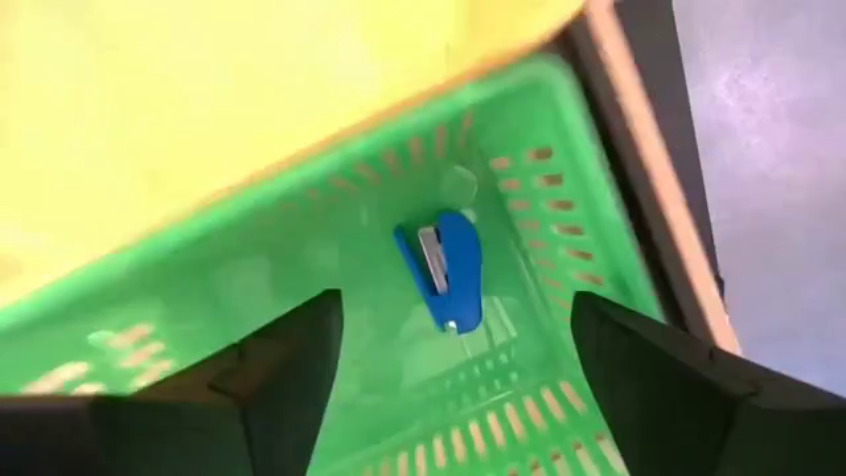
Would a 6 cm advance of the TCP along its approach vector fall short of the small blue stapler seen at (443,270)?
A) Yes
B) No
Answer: B) No
